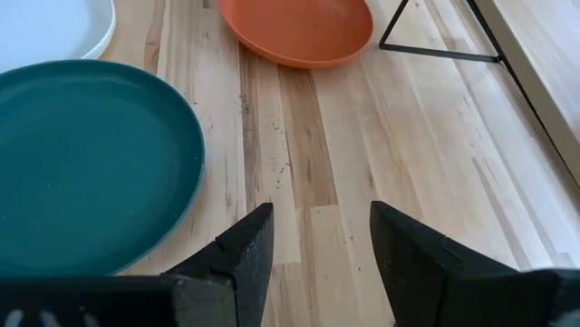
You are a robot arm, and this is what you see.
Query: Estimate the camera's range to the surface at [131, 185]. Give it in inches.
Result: 9.7 inches
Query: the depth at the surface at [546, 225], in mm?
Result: 325 millimeters
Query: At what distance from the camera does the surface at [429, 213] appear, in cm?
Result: 30.3 centimeters
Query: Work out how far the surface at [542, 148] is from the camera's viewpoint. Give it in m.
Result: 0.381 meters
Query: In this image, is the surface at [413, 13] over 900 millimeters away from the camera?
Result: No
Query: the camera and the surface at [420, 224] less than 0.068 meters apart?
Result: No
